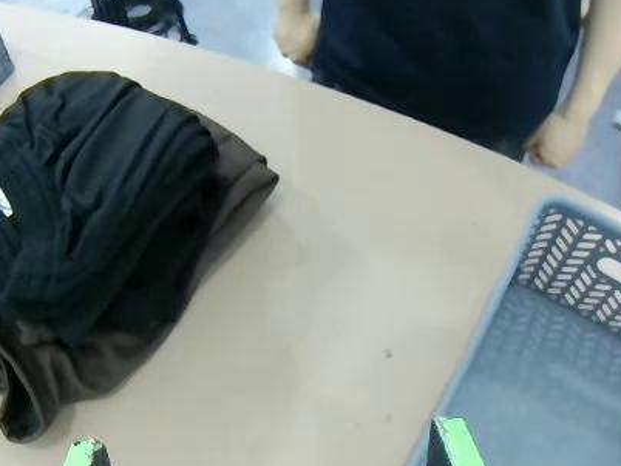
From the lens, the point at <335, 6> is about 68.3 cm away.
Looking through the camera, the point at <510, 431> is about 42.2 cm away.
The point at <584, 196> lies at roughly 54.5 cm from the camera.
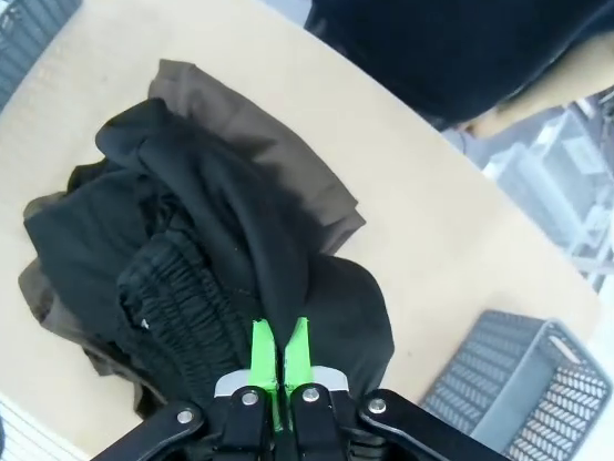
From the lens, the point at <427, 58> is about 49.9 cm away.
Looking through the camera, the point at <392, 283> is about 48.0 cm away.
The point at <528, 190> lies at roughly 154.8 cm from the camera.
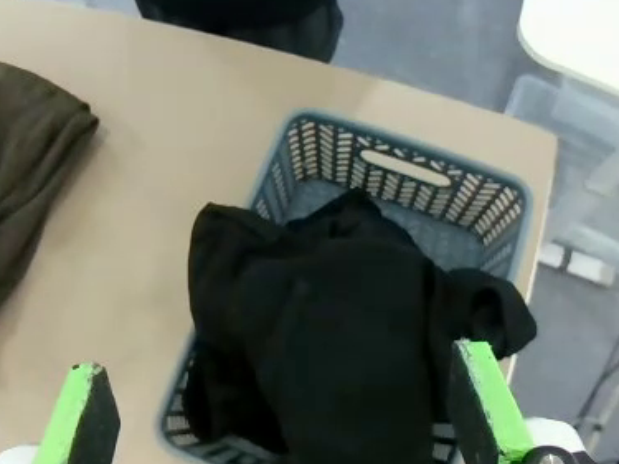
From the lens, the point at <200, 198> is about 61.7 cm away.
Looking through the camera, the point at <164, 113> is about 65.0 cm away.
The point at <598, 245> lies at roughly 144.4 cm from the camera.
